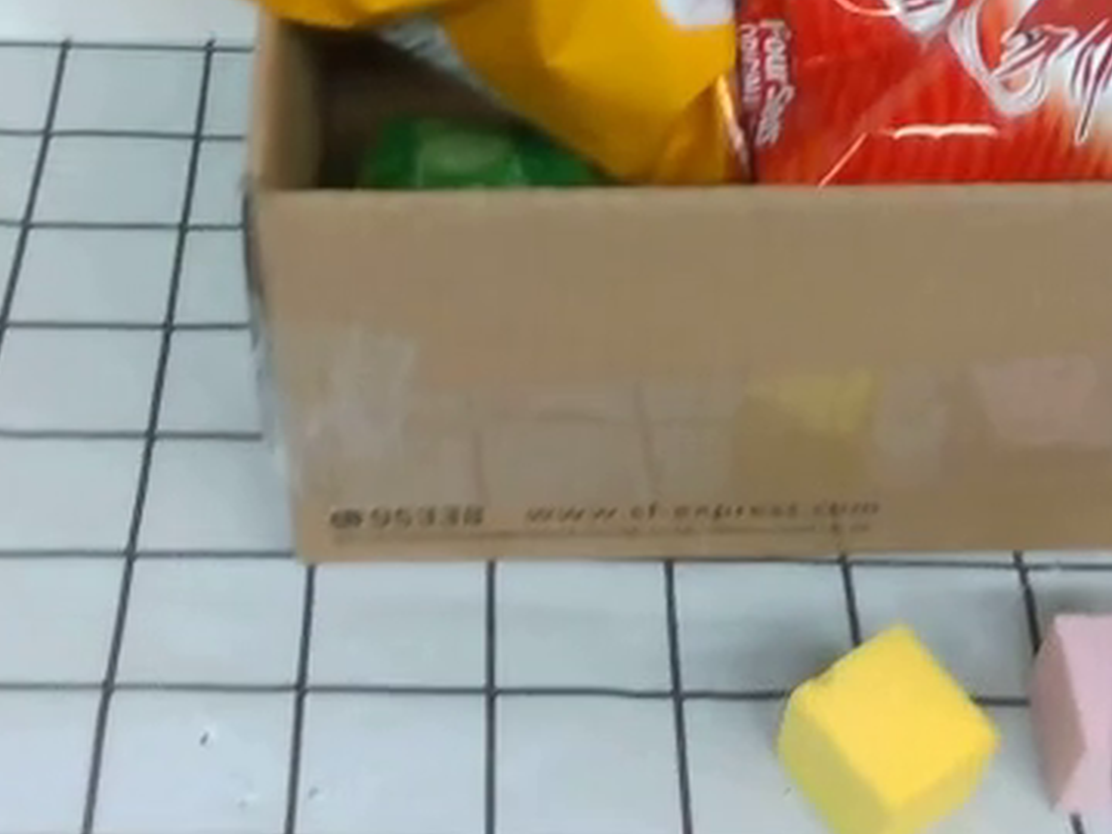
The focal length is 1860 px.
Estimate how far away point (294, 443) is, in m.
0.458
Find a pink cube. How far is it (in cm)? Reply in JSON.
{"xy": [1079, 705], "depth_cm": 44.9}
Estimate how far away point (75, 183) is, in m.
0.601
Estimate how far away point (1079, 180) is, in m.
0.448
